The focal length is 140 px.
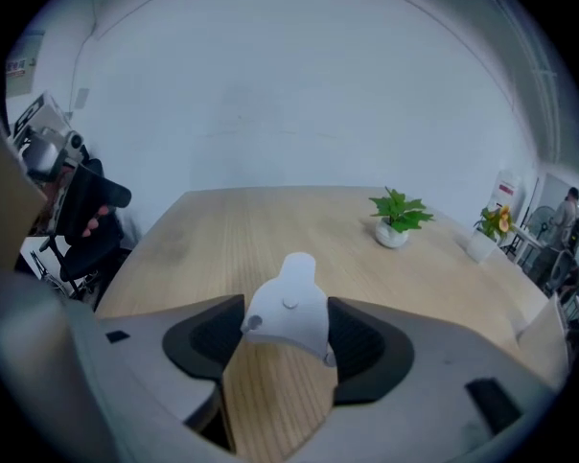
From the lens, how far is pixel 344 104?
21.67 inches

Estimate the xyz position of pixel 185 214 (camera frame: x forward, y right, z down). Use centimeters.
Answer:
(30.6, -25.6, -4.0)

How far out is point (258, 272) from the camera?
185 mm

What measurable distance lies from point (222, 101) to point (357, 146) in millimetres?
737

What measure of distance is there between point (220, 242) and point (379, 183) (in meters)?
0.907

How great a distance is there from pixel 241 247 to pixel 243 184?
24.88 inches

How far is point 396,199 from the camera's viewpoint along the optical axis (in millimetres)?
214

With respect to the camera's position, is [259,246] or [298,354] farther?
[259,246]

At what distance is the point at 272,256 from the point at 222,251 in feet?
0.260

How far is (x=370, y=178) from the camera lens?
759mm

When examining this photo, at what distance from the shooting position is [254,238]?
24.8cm

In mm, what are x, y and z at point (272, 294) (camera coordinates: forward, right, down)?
(98, -12, 45)

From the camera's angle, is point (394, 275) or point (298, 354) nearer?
point (298, 354)

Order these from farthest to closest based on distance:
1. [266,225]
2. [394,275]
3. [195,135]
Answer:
[195,135], [266,225], [394,275]

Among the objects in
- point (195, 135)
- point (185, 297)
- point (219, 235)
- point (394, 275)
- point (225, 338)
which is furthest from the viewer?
point (195, 135)

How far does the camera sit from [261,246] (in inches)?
9.08

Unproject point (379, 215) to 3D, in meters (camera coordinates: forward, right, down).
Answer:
(0.234, 0.160, -0.028)

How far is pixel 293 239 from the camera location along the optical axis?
25.5 cm

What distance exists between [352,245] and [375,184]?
2.420 feet

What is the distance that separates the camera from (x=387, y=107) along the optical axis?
1.771 ft

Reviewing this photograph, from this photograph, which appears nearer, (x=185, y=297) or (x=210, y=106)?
(x=185, y=297)

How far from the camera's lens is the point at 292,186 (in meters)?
0.544

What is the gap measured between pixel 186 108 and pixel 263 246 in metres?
0.886
